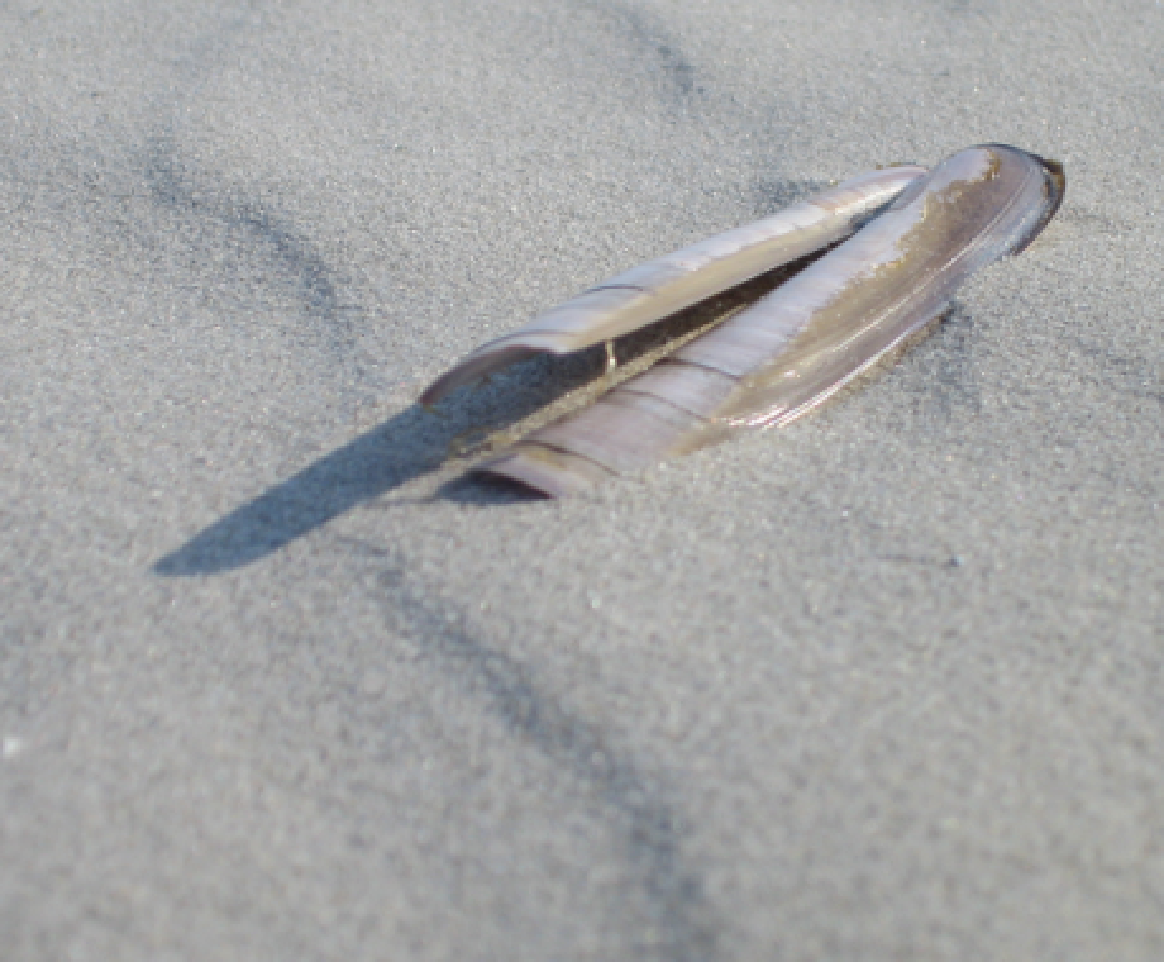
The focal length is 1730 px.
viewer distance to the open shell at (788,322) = 29cm
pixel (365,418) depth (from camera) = 29cm
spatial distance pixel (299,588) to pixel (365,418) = 4cm
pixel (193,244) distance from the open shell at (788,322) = 12cm
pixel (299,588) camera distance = 26cm
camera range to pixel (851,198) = 33cm
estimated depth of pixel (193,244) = 33cm
